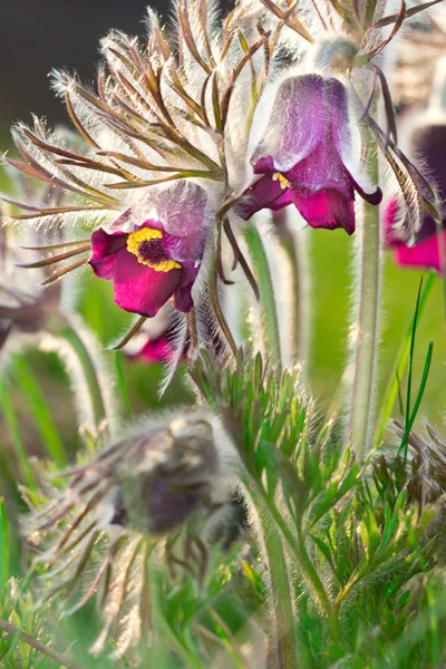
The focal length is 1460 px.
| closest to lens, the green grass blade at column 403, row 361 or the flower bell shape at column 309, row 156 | The flower bell shape. |
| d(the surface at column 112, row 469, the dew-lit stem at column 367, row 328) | 62 millimeters. |
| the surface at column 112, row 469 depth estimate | 276 millimeters. |
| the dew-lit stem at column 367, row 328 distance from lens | 300 millimeters. |
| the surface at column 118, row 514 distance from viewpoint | 276 millimeters. |
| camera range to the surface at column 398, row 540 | 262 millimeters. |
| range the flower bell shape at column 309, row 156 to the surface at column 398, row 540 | 73 millimeters. |
